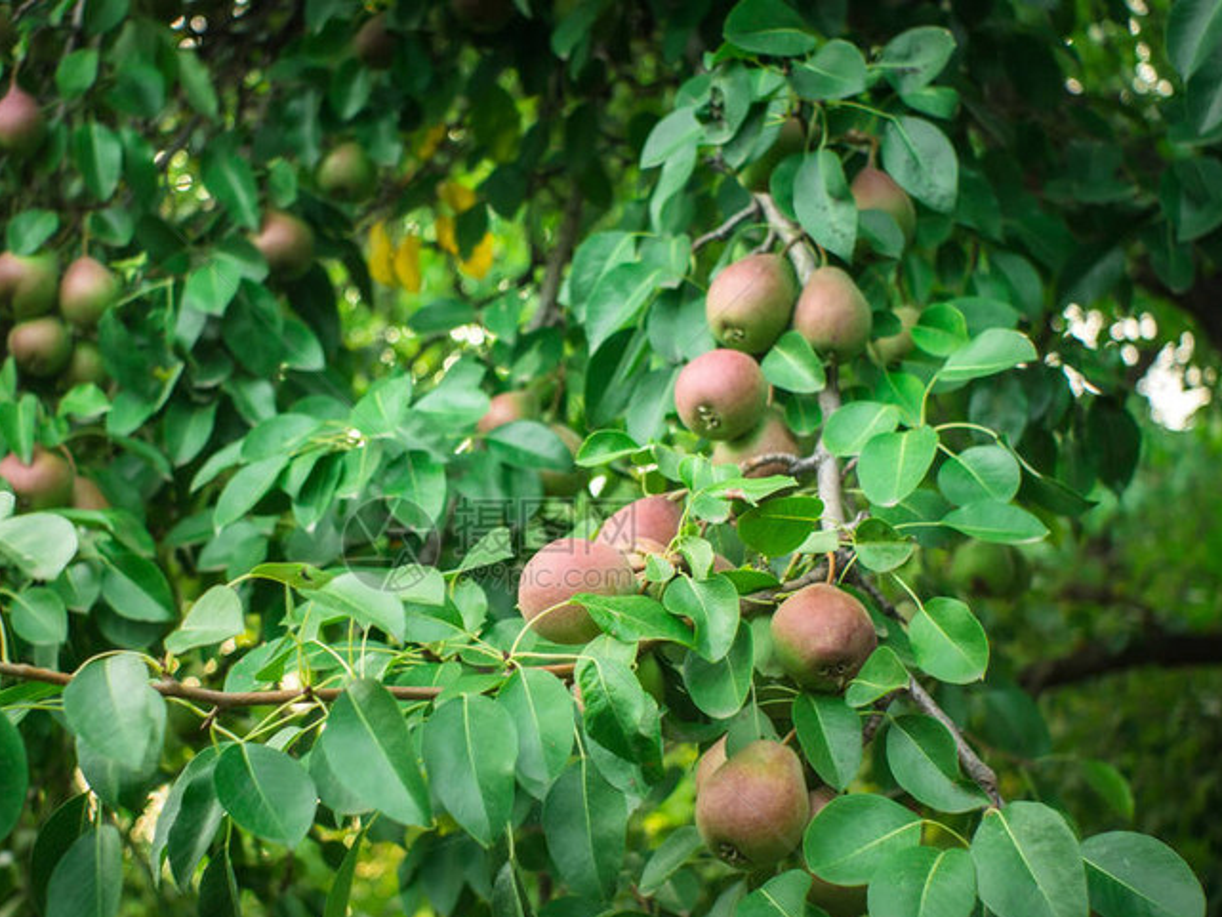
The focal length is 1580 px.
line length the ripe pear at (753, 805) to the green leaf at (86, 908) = 12 inches
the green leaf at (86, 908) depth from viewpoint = 27 inches
